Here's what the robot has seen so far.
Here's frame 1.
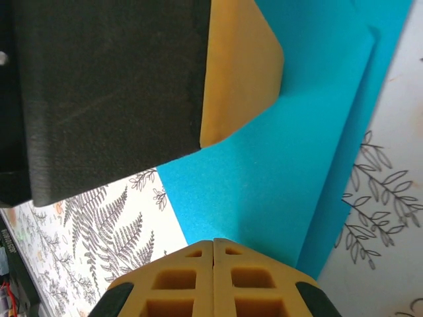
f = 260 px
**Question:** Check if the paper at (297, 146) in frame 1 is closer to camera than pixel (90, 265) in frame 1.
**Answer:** yes

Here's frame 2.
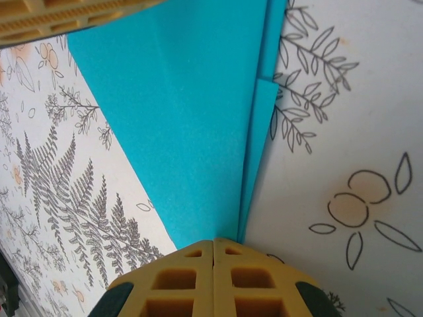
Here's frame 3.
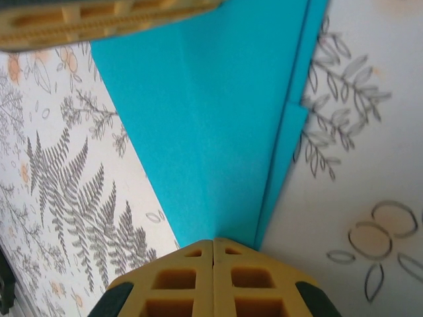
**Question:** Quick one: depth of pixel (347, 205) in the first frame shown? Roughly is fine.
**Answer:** 3 inches

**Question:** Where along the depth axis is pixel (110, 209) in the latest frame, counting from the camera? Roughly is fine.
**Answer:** 5 inches

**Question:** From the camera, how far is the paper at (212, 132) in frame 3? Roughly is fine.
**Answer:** 3 inches

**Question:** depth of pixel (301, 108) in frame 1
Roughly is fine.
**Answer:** 3 inches

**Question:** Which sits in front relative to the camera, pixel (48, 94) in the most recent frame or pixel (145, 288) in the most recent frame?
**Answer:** pixel (145, 288) in the most recent frame

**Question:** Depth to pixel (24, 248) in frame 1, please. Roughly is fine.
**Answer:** 12 inches

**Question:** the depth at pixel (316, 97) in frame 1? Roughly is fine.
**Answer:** 3 inches

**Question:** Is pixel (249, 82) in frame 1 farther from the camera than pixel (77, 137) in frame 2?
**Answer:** no

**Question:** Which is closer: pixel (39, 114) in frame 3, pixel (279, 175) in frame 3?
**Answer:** pixel (279, 175) in frame 3

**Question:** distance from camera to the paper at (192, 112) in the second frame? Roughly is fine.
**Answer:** 3 inches

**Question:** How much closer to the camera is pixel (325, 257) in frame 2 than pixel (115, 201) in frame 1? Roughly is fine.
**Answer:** 3 inches

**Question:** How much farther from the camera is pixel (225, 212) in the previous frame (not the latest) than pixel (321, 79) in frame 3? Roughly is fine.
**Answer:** 1 inch

